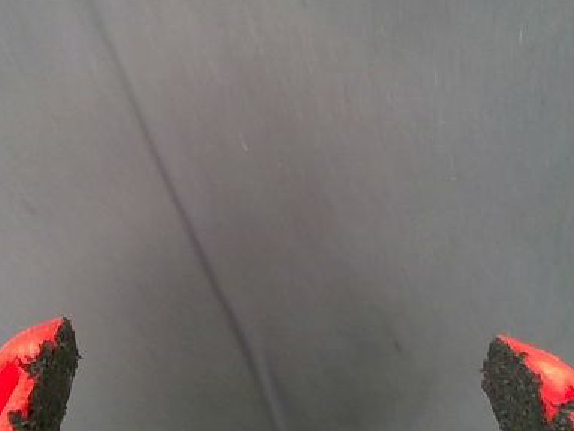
- Determine the distance from the point at (555, 430) to the point at (399, 109).
(A) 12 cm (B) 7 cm (C) 4 cm (D) 22 cm
- (A)
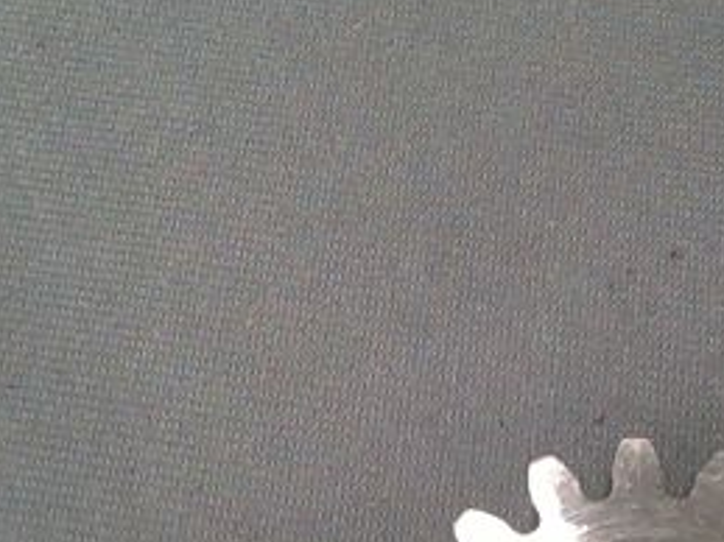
- Determine the distance from the point at (163, 79) to the point at (415, 141).
(A) 6 cm (B) 3 cm (C) 2 cm
- (B)
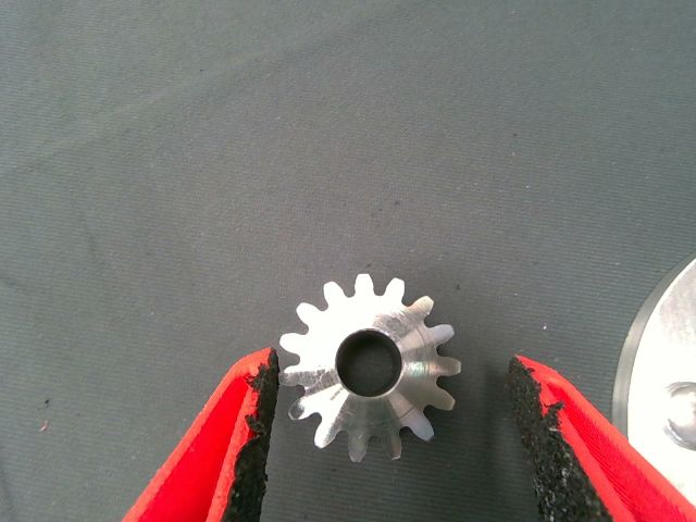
- Determine the distance from the point at (589, 362) to the point at (442, 502).
(A) 11 cm (B) 6 cm (C) 3 cm (D) 21 cm
- (B)
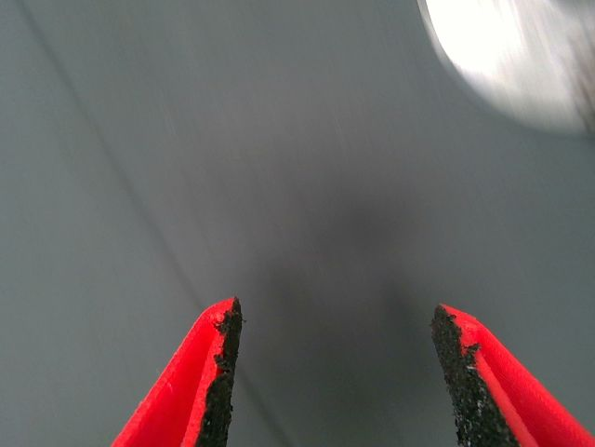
- Determine the distance from the point at (35, 97) to the point at (139, 391).
(A) 8 cm (B) 13 cm
- (B)
